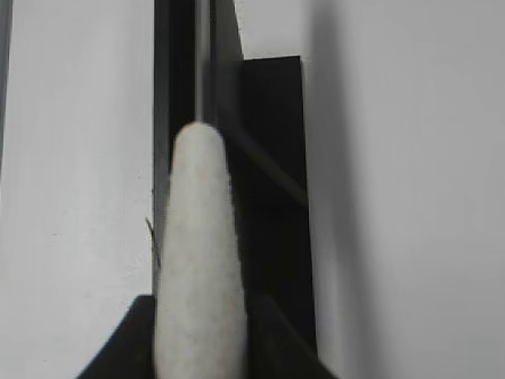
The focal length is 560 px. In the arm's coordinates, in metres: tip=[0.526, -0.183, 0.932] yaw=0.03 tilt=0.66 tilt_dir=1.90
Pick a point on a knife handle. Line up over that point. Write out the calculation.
Knife handle: at (202, 279)
Spot straight below the gripper: (204, 339)
Gap right in the picture ≈ 0.005 m
Gap up in the picture ≈ 0.010 m
Picture right, in the arm's axes = (cos(yaw), sin(yaw)) = (cos(0.03), sin(0.03)) = (1.000, 0.030)
Picture up, in the arm's axes = (-sin(yaw), cos(yaw)) = (-0.030, 1.000)
Move = gap right * picture right + gap up * picture up = 0.005 * (1.000, 0.030) + 0.010 * (-0.030, 1.000) = (0.005, 0.010) m
New position = tip + move = (0.526, -0.183) + (0.005, 0.010) = (0.531, -0.173) m
Distance to move = sqrt(0.005^2 + 0.010^2) = 0.011 m
Lined up before the move (within 0.02 m)? 0.011 < 0.02, so yes
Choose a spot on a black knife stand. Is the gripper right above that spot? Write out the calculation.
Black knife stand: at (270, 140)
Spot straight below the gripper: (204, 339)
Gap right in the picture ≈ 0.004 m
Gap up in the picture ≈ 0.097 m
Picture right, in the arm's axes = (cos(yaw), sin(yaw)) = (cos(0.03), sin(0.03)) = (1.000, 0.030)
Picture up, in the arm's axes = (-sin(yaw), cos(yaw)) = (-0.030, 1.000)
Move = gap right * picture right + gap up * picture up = 0.004 * (1.000, 0.030) + 0.097 * (-0.030, 1.000) = (0.001, 0.097) m
New position = tip + move = (0.526, -0.183) + (0.001, 0.097) = (0.527, -0.086) m
Distance to move = sqrt(0.001^2 + 0.097^2) = 0.097 m
Lined up (within 0.02 m)? 0.097 >= 0.02, so no
